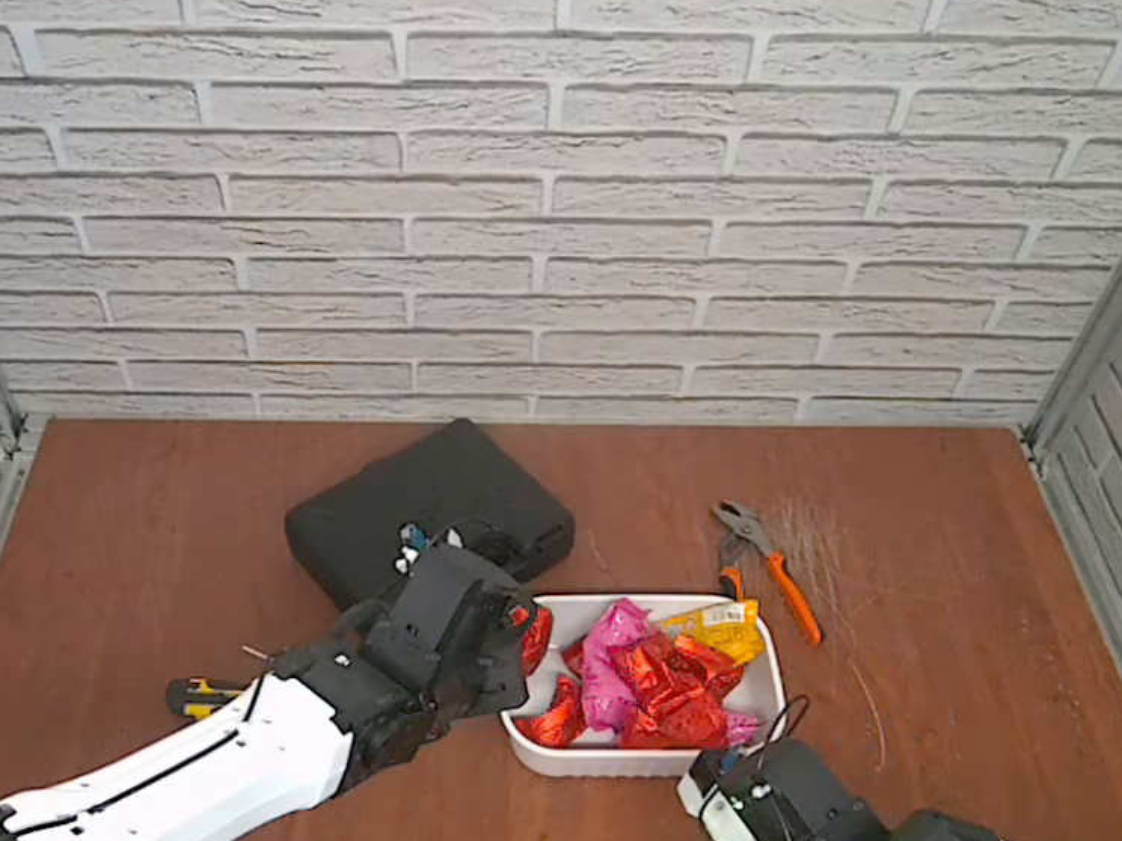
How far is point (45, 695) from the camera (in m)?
1.02
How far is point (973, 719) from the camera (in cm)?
100.4
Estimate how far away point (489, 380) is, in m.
1.23
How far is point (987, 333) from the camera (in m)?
1.17
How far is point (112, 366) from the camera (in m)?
1.21
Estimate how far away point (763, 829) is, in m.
0.69
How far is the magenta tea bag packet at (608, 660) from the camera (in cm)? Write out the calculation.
Opposite edges: (591, 720), (625, 599)
Physical span ~ 11.4 cm
Span in pixels = sqrt((625 - 591)**2 + (720 - 599)**2) = 126 px
Focal length ~ 1090 px
Depth = focal length * physical span / span in pixels = 1090 * 11.4 / 126 = 98.6 cm
